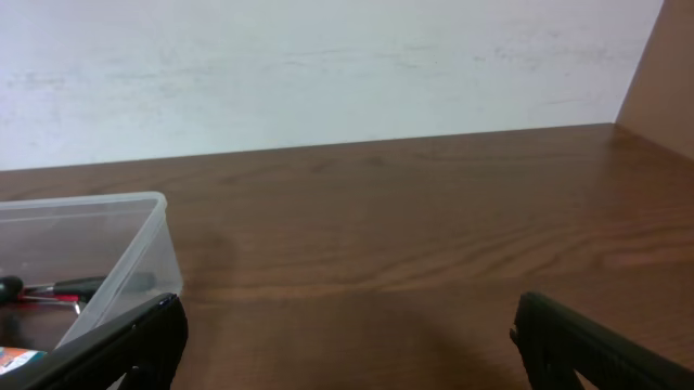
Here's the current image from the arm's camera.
* **point <64, 79> range from camera:** 52.7cm
* **distance camera to point <54, 220>:** 30.8cm
* **point <632, 30> observed depth:** 56.2cm
* **point <499, 76> ↔ point <215, 213> distance:** 49.5cm
